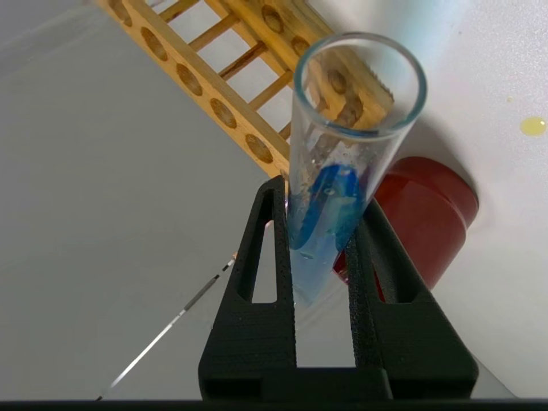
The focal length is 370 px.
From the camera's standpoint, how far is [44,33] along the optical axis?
0.409m

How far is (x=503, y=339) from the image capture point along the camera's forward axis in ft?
1.222

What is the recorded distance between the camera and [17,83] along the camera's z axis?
0.393 metres

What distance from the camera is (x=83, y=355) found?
0.367 m

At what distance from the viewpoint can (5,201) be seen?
37.2 cm

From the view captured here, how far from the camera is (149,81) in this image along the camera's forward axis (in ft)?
1.402

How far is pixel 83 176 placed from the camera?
1.290ft

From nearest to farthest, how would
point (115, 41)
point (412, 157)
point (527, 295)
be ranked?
point (412, 157)
point (527, 295)
point (115, 41)

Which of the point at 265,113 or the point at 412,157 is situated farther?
the point at 265,113

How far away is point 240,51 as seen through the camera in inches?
12.92

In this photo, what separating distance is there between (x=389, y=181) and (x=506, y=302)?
174 millimetres

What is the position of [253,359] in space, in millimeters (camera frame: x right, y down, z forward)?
(-4, 29, 71)

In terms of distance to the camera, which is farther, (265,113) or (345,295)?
(345,295)

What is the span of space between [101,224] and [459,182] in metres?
0.341

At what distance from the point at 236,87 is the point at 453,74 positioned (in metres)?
0.241

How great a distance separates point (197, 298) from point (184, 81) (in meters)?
0.248

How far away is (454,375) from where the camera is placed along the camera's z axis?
0.213 ft

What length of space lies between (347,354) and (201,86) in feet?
1.123

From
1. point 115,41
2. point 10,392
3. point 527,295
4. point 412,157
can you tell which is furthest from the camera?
point 115,41

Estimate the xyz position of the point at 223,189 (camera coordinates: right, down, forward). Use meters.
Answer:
(-0.058, -0.018, 0.426)

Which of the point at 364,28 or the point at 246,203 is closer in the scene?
the point at 364,28

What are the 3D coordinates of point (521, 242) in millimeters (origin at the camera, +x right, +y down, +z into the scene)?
(172, 26, 250)

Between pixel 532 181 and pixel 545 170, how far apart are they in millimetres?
12
